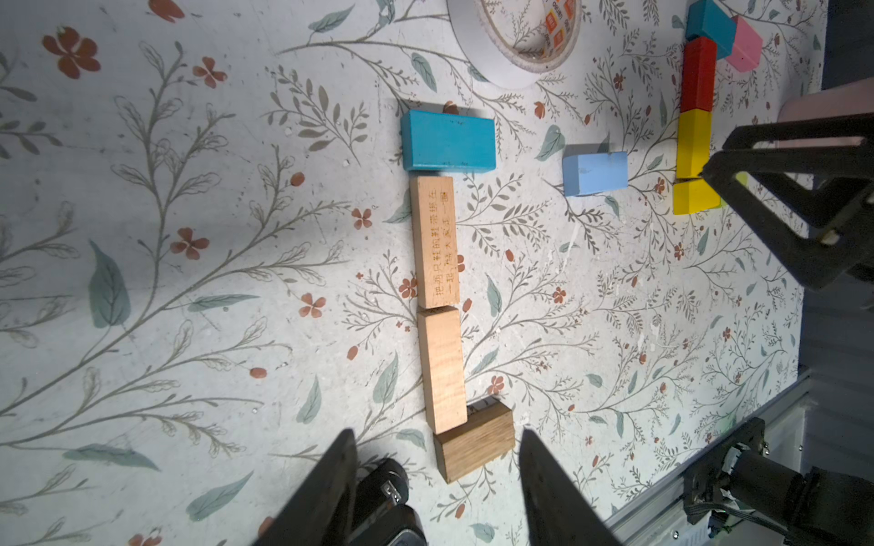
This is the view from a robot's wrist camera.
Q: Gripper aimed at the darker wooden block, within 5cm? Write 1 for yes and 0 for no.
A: 0
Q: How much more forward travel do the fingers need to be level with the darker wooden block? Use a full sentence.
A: Projected onto the approach axis, the distance from the fingertips to the darker wooden block comes to 7.6cm.
